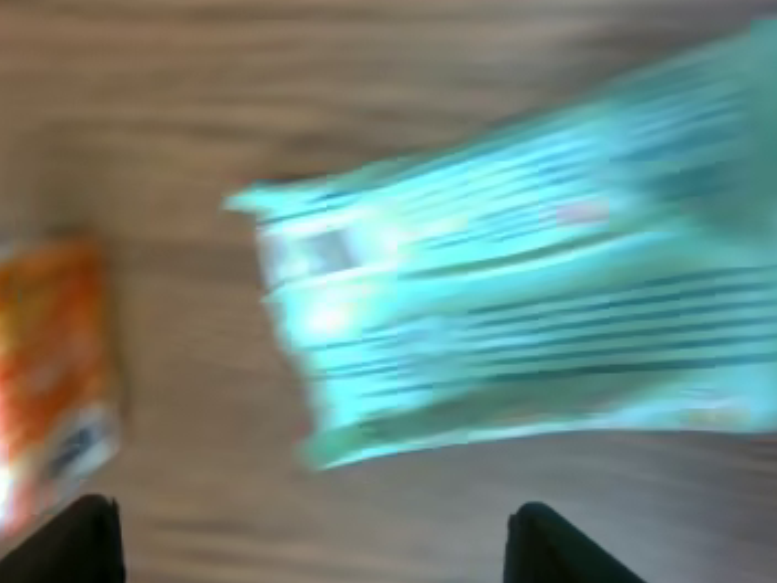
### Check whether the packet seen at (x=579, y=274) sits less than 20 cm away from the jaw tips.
Yes.

